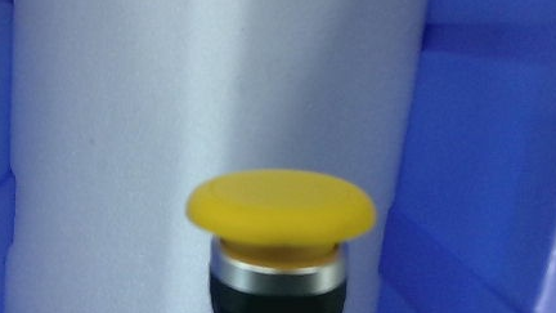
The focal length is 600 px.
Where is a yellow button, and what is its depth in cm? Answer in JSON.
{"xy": [274, 210], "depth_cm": 13.5}
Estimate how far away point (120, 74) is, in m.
0.27
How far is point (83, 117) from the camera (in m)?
0.27
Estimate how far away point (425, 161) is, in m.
0.26
